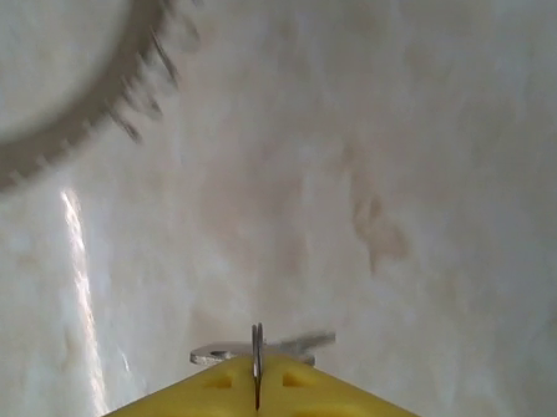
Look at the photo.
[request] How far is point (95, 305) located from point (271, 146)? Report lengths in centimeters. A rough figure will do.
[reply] around 14 centimeters
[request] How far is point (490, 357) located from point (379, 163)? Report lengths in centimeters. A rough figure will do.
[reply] around 12 centimeters
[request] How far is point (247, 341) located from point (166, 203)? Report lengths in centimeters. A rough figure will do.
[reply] around 10 centimeters
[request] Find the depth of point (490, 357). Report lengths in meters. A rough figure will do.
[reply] around 0.27 meters
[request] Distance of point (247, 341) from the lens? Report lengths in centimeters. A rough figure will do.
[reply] around 28 centimeters
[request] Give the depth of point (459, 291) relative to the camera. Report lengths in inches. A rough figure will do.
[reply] around 11 inches
